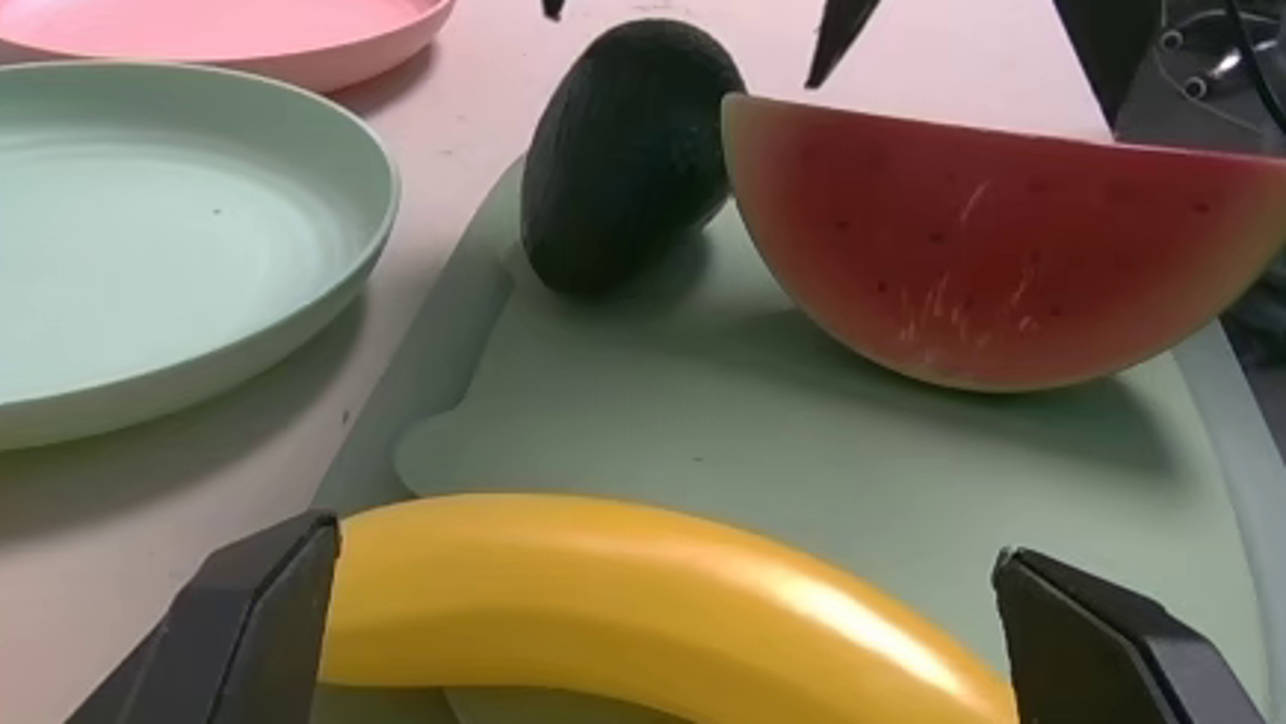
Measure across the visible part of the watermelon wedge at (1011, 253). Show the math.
Real size: about 6.0 cm
Edges: (995, 392), (1025, 136)
Apparent size = sqrt((1025 - 995)^2 + (392 - 136)^2) = 258 px
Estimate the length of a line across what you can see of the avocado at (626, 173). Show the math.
Real size: about 7.1 cm
Edges: (609, 290), (649, 21)
Apparent size = sqrt((649 - 609)^2 + (290 - 21)^2) = 272 px
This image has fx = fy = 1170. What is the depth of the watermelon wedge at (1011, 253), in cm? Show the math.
Depth = focal length * real size / apparent size = 1170 * 6.0 / 258 = 27.2 cm
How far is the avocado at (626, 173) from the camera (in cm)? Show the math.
Depth = focal length * real size / apparent size = 1170 * 7.1 / 272 = 30.5 cm
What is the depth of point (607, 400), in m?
0.281
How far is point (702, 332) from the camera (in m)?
0.306
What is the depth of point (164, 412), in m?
0.260
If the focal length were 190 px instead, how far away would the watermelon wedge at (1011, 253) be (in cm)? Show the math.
Depth = focal length * real size / apparent size = 190 * 6.0 / 258 = 4.4 cm
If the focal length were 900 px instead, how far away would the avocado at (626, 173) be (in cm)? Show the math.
Depth = focal length * real size / apparent size = 900 * 7.1 / 272 = 23.5 cm
